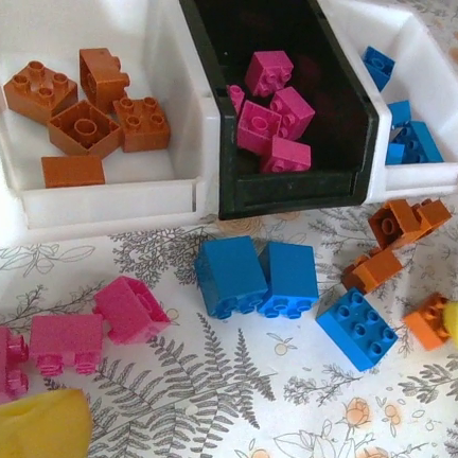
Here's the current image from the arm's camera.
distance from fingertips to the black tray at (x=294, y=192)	21.0 centimetres
